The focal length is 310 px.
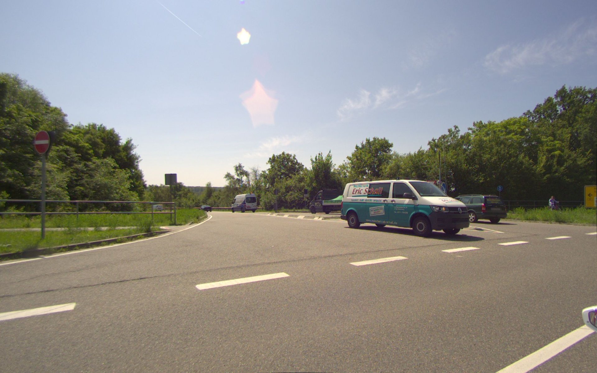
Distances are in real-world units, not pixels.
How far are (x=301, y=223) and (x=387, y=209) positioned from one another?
176 inches

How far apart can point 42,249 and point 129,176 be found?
35.7 m

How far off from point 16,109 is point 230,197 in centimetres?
4172

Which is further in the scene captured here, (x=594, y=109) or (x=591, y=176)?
(x=591, y=176)

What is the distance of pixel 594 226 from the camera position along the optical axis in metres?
13.3

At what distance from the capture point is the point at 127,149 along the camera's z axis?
1600 inches

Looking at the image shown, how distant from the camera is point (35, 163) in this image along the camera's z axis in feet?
65.0

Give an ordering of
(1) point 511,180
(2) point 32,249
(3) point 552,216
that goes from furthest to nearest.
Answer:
(1) point 511,180 → (3) point 552,216 → (2) point 32,249

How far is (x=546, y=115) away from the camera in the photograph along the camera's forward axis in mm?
41169

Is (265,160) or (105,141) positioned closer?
(105,141)

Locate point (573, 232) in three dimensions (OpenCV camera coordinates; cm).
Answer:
(1012, 155, 1137)

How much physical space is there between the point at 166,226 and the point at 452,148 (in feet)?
106

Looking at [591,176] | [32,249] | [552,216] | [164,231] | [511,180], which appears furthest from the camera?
[591,176]

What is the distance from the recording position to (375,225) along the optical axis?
43.8 ft

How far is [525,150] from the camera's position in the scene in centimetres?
3896

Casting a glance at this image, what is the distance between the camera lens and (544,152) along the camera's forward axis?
35.9 meters

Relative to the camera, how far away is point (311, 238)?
345 inches

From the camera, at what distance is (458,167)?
3440 cm

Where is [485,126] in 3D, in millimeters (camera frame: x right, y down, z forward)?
(23683, -7715, 39156)

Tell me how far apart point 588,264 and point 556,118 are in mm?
42745

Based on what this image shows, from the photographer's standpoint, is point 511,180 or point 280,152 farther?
point 280,152

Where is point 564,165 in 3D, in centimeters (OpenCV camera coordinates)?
(3007, -252, 3488)

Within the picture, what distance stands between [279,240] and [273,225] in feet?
14.1
